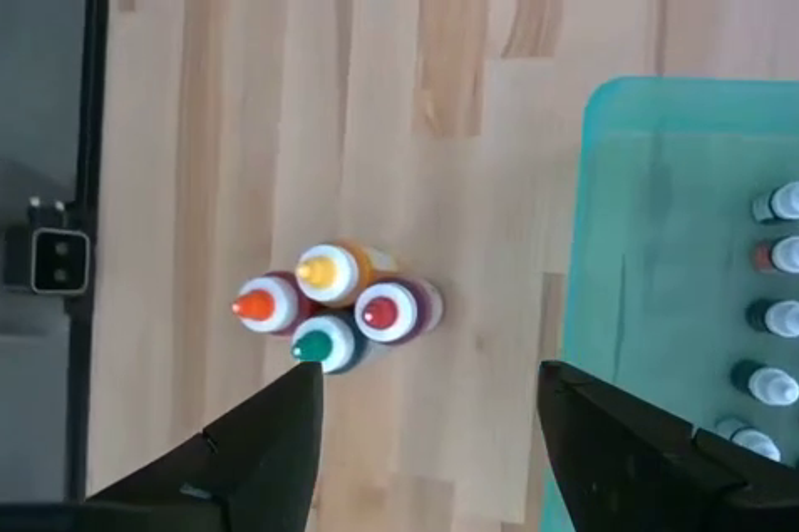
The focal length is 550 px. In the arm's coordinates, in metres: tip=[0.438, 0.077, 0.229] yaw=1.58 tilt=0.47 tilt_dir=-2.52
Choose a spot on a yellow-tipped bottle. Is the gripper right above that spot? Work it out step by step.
Yellow-tipped bottle: at (339, 266)
Spot straight below the gripper: (515, 336)
Gap right in the picture ≈ -0.074 m
Gap up in the picture ≈ 0.036 m
Picture right, in the arm's axes = (cos(yaw), sin(yaw)) = (cos(1.58), sin(1.58)) = (-0.009, 1.000)
Picture up, in the arm's axes = (-sin(yaw), cos(yaw)) = (-1.000, -0.009)
Move = gap right * picture right + gap up * picture up = -0.074 * (-0.009, 1.000) + 0.036 * (-1.000, -0.009) = (-0.035, -0.074) m
New position = tip + move = (0.438, 0.077) + (-0.035, -0.074) = (0.403, 0.003) m
Length of the move = sqrt((-0.035)^2 + (-0.074)^2) = 0.082 m
Lined up (within 0.02 m)? 0.082 >= 0.02, so no
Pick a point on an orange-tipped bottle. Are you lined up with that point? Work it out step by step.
Orange-tipped bottle: at (272, 306)
Spot straight below the gripper: (515, 336)
Gap right in the picture ≈ -0.108 m
Gap up in the picture ≈ 0.017 m
Picture right, in the arm's axes = (cos(yaw), sin(yaw)) = (cos(1.58), sin(1.58)) = (-0.009, 1.000)
Picture up, in the arm's axes = (-sin(yaw), cos(yaw)) = (-1.000, -0.009)
Move = gap right * picture right + gap up * picture up = -0.108 * (-0.009, 1.000) + 0.017 * (-1.000, -0.009) = (-0.016, -0.108) m
New position = tip + move = (0.438, 0.077) + (-0.016, -0.108) = (0.422, -0.031) m
Length of the move = sqrt((-0.016)^2 + (-0.108)^2) = 0.109 m
Lined up (within 0.02 m)? 0.109 >= 0.02, so no
